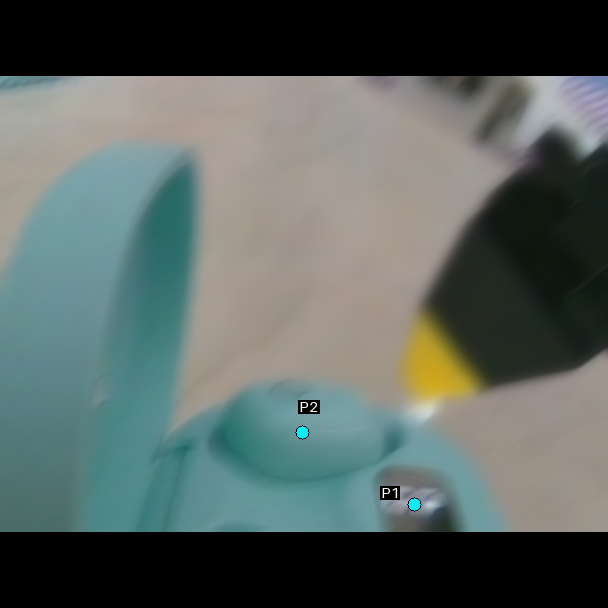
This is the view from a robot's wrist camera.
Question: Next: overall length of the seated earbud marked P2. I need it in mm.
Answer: 21 mm

